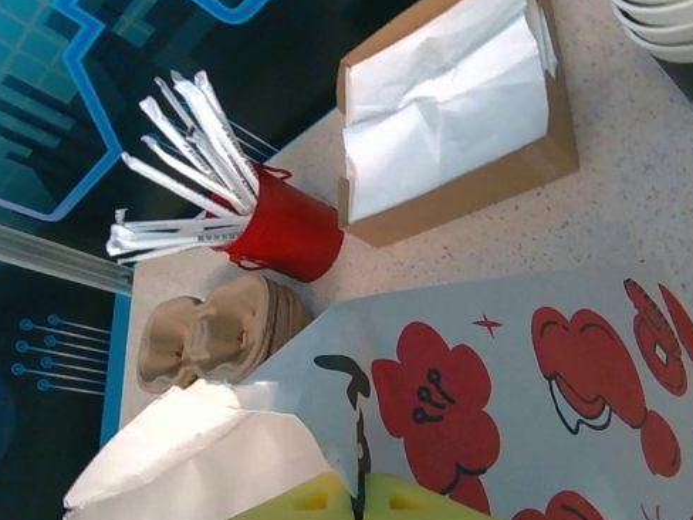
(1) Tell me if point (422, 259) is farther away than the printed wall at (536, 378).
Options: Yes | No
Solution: Yes
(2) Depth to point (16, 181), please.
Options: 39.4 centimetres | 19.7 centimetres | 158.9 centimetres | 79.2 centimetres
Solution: 79.2 centimetres
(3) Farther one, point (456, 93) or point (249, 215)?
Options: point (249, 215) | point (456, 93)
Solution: point (249, 215)
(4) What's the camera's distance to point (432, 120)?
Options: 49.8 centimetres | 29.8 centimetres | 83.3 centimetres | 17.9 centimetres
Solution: 49.8 centimetres
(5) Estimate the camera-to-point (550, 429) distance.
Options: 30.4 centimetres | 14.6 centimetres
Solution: 14.6 centimetres
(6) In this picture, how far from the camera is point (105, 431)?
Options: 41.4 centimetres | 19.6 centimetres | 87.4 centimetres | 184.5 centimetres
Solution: 87.4 centimetres
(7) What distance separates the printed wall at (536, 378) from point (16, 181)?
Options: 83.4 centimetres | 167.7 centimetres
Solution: 83.4 centimetres
